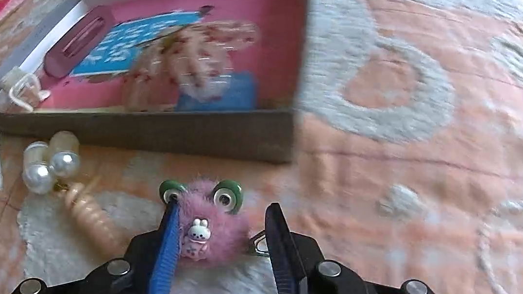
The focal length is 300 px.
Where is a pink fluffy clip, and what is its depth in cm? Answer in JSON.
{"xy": [213, 229], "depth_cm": 11.3}
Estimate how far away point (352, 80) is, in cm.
17.9
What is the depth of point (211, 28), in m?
0.184
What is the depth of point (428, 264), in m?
0.106
